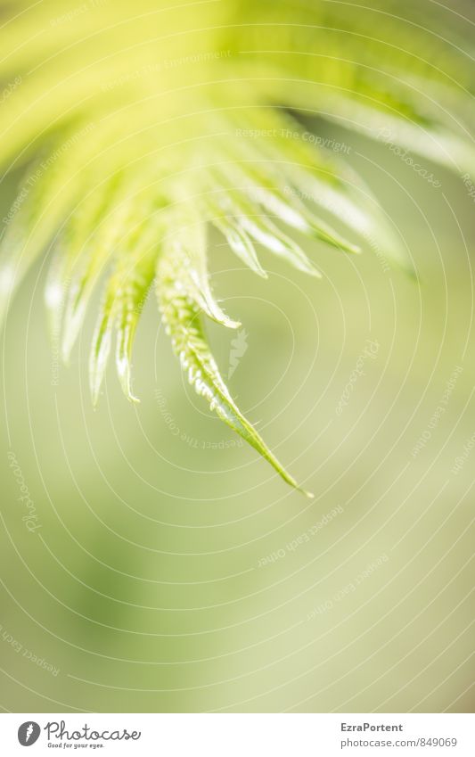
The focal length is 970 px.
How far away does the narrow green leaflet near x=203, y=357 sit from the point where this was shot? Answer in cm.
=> 10.5 cm.
